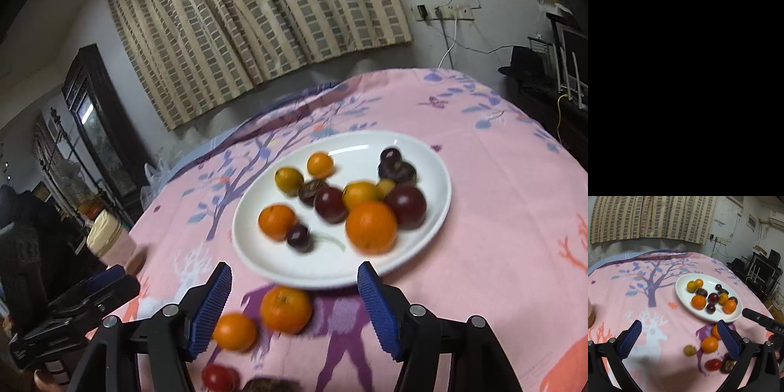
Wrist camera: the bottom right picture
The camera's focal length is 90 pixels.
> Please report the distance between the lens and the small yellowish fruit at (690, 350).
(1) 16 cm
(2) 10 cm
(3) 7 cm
(1) 16 cm
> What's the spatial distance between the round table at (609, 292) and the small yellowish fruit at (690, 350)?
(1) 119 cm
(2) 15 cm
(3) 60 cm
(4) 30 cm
(4) 30 cm
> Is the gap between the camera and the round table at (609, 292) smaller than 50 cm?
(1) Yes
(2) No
(1) Yes
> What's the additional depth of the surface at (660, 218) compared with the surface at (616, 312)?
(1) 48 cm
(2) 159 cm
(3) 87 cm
(1) 48 cm
